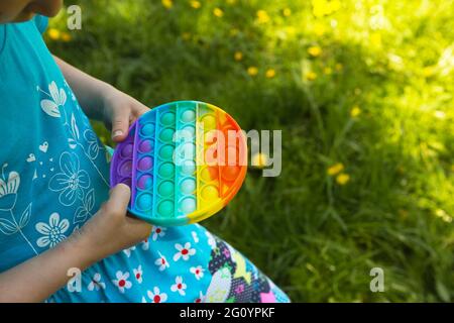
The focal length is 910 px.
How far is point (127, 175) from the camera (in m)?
0.80
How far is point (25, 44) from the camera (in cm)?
76.0
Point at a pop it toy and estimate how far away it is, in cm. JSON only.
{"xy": [181, 163], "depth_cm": 80.0}
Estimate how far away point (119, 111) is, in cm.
84.3
